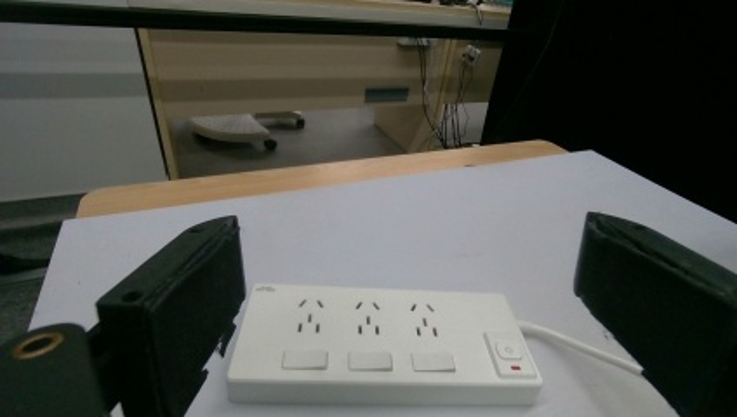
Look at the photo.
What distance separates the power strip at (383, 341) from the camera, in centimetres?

~27 centimetres

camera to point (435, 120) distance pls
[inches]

~70 inches

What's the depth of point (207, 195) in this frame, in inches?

~19 inches

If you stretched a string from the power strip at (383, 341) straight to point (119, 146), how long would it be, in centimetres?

~136 centimetres

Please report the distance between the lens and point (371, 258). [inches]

~15 inches

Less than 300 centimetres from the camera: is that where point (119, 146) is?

Yes

